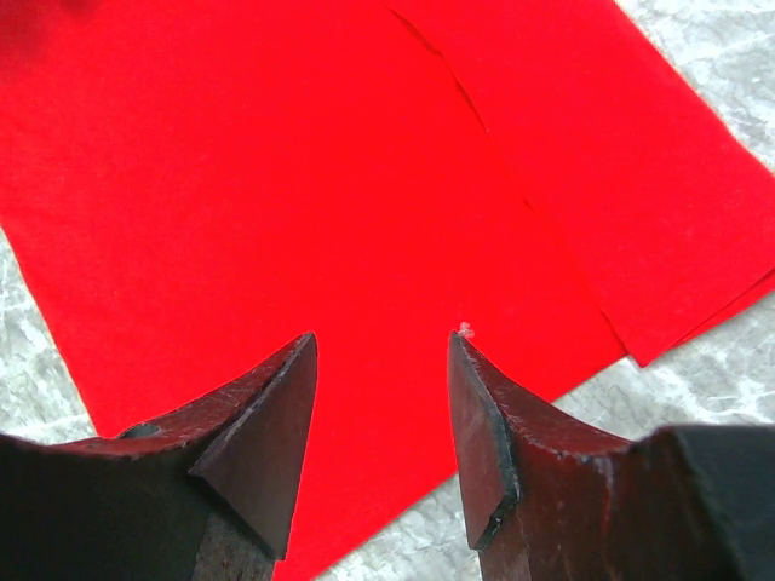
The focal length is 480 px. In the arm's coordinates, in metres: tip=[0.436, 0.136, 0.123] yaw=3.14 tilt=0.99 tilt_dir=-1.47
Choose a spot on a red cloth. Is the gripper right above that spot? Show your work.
Red cloth: at (235, 176)
Where the gripper would land: (421, 343)
Offset right in the image ≈ -0.110 m
Offset up in the image ≈ 0.099 m
Image right, in the arm's axes = (cos(yaw), sin(yaw)) = (cos(3.14), sin(3.14)) = (-1.000, 0.002)
Image up, in the arm's axes = (-sin(yaw), cos(yaw)) = (-0.002, -1.000)
Move = offset right · image right + offset up · image up = -0.110 · (-1.000, 0.002) + 0.099 · (-0.002, -1.000) = (0.110, -0.099) m
Target = tip + move = (0.436, 0.136) + (0.110, -0.099) = (0.546, 0.037) m
Length of the move = √(0.110² + (-0.099)²) = 0.148 m
Lined up (within 0.02 m)? 0.148 ≥ 0.02, so no
